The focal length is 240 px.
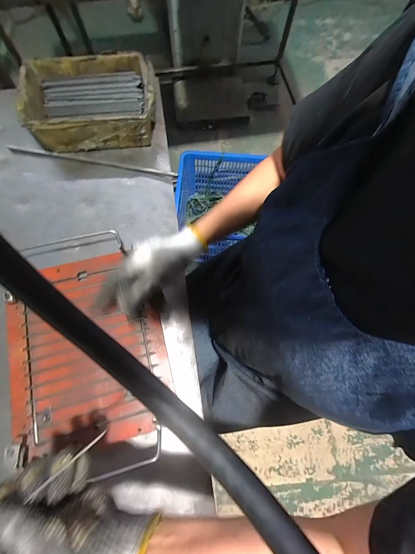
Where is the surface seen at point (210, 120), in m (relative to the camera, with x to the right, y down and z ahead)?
(0.018, -0.903, 1.374)

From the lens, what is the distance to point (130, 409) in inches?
14.56

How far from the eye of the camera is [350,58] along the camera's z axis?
5.048 ft

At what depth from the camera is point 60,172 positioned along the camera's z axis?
498mm

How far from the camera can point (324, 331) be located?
0.215 m

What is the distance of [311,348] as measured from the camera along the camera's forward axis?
0.226 metres

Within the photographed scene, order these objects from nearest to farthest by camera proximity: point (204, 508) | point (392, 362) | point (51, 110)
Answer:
point (392, 362), point (204, 508), point (51, 110)

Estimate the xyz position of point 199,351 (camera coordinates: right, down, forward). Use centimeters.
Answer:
(-2.0, 20.1, 64.2)

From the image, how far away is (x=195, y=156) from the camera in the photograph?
1037 mm

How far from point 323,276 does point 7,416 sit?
482mm

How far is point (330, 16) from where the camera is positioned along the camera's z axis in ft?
4.882

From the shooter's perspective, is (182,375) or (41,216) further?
(41,216)

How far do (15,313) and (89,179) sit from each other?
29.1 cm

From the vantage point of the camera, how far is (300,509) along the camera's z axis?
931mm

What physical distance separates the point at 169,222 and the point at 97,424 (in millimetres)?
367

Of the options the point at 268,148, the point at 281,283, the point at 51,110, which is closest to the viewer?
the point at 281,283

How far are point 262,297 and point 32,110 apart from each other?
57.0 cm

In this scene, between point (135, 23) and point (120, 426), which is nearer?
point (120, 426)

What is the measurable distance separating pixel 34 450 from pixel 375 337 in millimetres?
462

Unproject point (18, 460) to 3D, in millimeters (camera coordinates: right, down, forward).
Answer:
(-262, 254, 330)

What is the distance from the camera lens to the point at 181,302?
0.444 metres

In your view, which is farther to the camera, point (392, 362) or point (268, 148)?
point (268, 148)

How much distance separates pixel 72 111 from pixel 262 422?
0.762 meters
